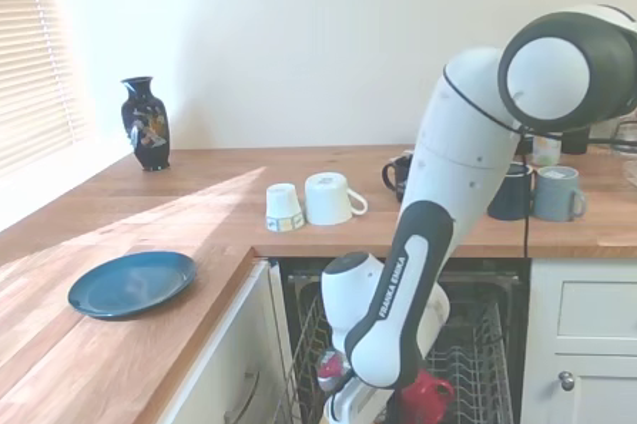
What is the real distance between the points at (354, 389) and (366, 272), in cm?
17.7
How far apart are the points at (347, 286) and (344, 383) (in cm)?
14.6
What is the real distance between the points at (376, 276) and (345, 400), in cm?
18.3
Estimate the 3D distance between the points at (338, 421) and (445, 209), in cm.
36.8
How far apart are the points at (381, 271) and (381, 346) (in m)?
0.133
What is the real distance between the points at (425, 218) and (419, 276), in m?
0.069
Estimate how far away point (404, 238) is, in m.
0.635
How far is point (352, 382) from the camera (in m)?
0.825
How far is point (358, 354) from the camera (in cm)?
69.4
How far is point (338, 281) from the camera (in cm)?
77.7
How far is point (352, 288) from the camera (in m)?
0.774
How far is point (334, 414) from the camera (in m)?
0.789
